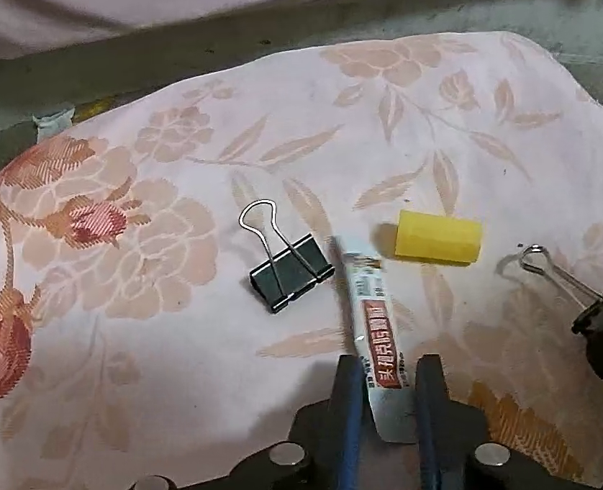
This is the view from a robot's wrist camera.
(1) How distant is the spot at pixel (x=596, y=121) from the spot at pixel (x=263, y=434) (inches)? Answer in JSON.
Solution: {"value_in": 7.6}
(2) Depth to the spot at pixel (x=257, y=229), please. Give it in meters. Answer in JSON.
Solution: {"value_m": 0.156}
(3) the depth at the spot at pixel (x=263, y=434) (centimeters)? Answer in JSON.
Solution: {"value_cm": 10.9}
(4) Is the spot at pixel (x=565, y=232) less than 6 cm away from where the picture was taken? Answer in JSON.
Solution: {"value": false}
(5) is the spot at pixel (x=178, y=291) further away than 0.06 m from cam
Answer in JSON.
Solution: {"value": true}
